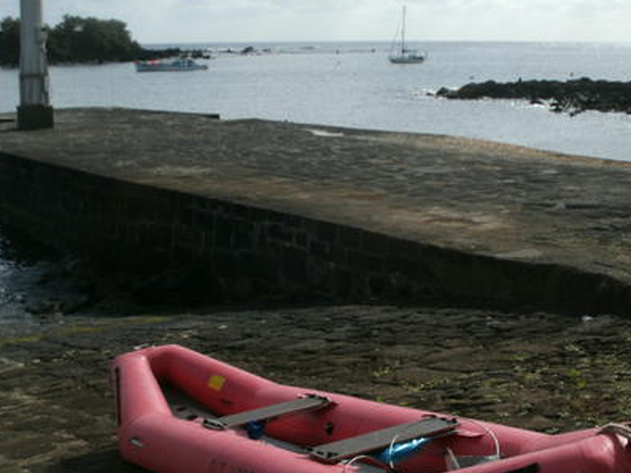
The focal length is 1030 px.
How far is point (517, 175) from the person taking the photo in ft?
38.0

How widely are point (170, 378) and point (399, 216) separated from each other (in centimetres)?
403

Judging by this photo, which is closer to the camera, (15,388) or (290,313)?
(15,388)

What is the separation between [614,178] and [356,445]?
7.94 metres

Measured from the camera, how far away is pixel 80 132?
19.3m

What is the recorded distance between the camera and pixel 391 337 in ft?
21.0

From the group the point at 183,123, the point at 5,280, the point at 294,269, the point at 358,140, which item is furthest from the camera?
the point at 183,123

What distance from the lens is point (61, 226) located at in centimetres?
1452

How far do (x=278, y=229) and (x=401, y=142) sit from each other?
24.8 feet

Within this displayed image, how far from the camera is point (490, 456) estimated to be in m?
3.66

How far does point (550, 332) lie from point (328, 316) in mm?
1790

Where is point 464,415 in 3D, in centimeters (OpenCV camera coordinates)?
(69, 82, 471)

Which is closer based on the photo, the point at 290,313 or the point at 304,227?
the point at 290,313

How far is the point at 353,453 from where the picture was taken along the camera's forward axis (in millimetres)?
3727

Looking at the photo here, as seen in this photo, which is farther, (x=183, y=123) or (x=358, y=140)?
(x=183, y=123)

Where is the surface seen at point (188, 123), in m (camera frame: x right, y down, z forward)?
(-2.61, -2.34, 21.20)

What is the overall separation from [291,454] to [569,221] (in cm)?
525

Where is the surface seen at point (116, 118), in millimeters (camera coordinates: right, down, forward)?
(-4441, -2654, 23193)

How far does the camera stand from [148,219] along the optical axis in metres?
11.9

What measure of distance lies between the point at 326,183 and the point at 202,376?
6340mm

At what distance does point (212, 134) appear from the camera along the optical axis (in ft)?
60.0

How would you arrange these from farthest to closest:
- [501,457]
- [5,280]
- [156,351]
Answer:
[5,280], [156,351], [501,457]

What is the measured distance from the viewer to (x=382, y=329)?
21.8 ft
